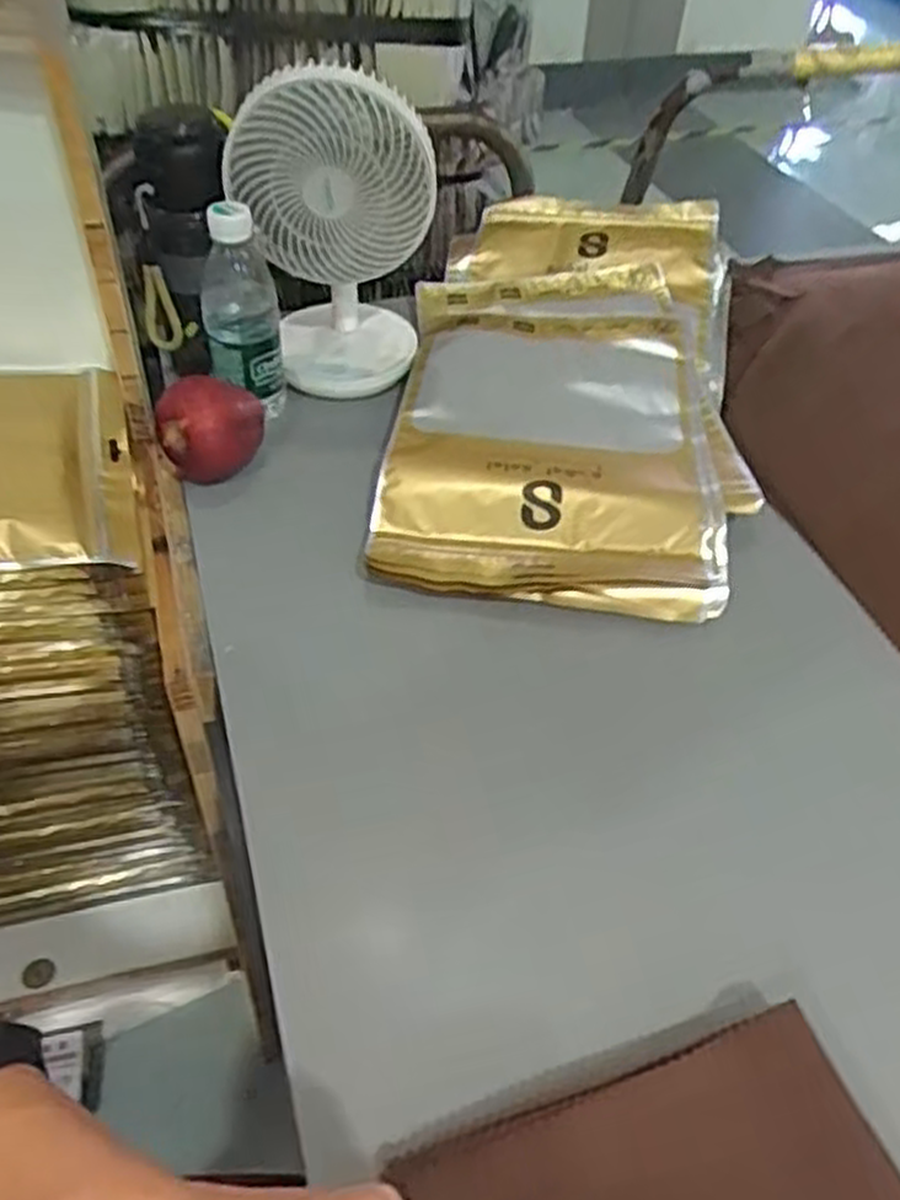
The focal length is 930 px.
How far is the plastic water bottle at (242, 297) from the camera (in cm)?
74.3
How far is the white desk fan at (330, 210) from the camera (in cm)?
76.8
